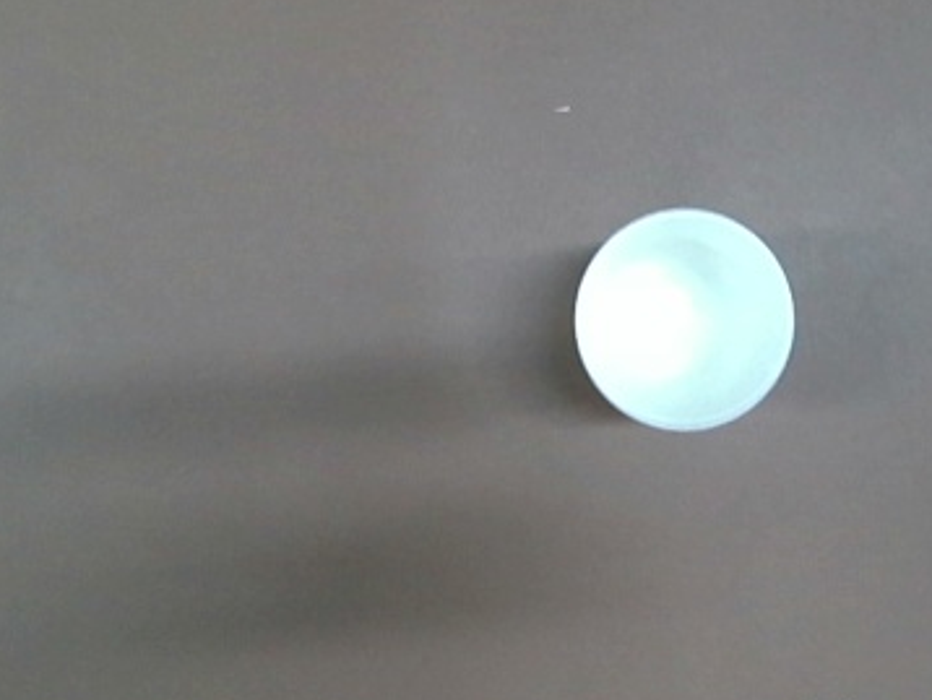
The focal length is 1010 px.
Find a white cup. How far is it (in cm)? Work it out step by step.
Pixel: (685, 300)
Edge pixels: (684, 209), (684, 430)
Size in the image = 430 - 209 = 221 px
Physical size ~ 8.0 cm
Distance = focal length * physical size / size in the image = 1010 * 8.0 / 221 = 36.6 cm
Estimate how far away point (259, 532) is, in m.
0.44
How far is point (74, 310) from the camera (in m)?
0.43
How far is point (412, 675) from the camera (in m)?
0.44
